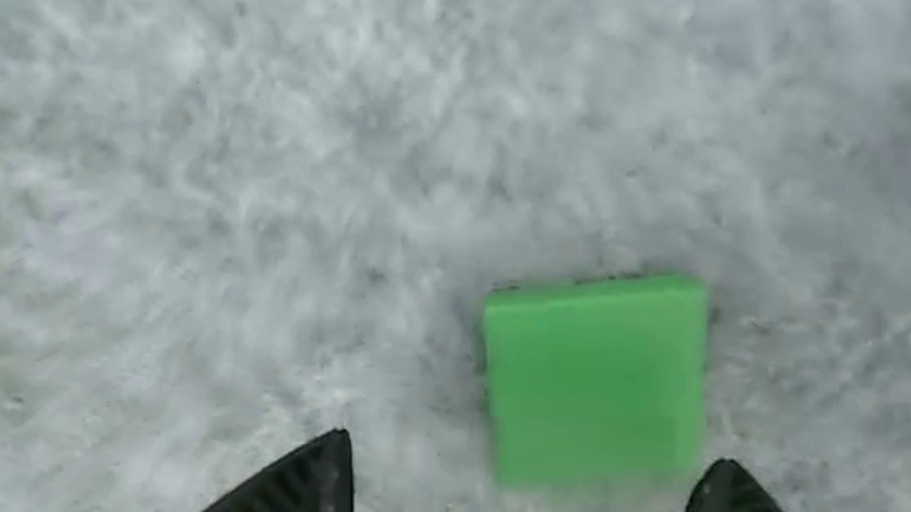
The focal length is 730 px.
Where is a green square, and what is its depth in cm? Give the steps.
Position in the image: (595, 363)
Edge pixels: (487, 388), (701, 373)
Span in pixels = √((701 − 487)² + (388 − 373)²) = 215 px
Physical span ≈ 3.6 cm
Depth = focal length × physical span ÷ span in pixels = 730 × 3.6 ÷ 215 = 12.2 cm
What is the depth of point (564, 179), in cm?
12.3
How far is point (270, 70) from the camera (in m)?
0.12
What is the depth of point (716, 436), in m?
0.14
